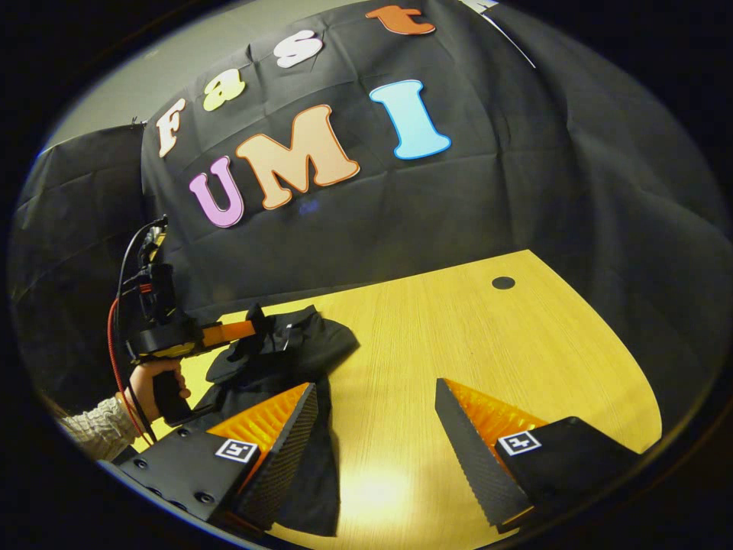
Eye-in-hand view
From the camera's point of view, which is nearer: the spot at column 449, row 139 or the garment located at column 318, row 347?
The garment located at column 318, row 347 is nearer.
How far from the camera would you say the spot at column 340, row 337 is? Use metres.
0.499 m, roughly.
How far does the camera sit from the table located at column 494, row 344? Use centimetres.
I'd say 36.9 cm.
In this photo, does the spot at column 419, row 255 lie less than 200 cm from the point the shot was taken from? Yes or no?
Yes.
